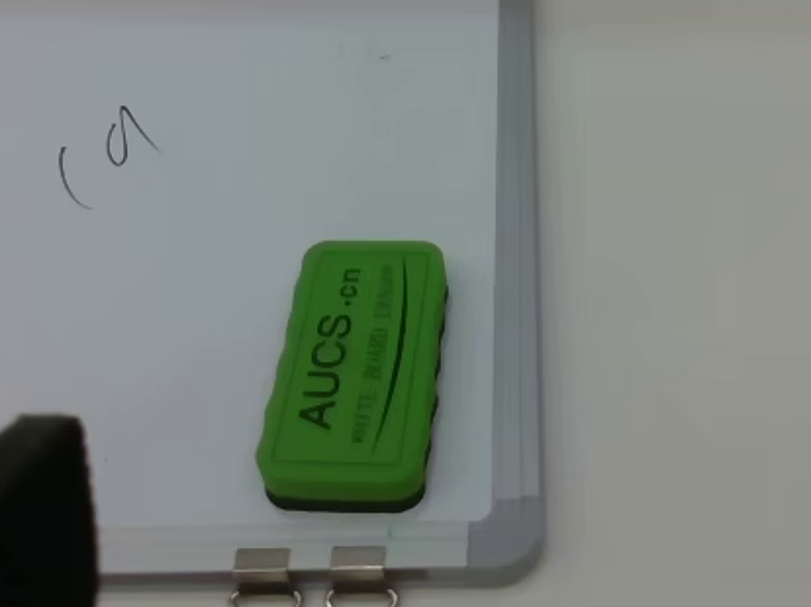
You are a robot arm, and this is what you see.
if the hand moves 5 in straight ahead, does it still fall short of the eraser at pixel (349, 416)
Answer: Yes
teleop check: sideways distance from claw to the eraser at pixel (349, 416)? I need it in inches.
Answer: Left 1.5 in
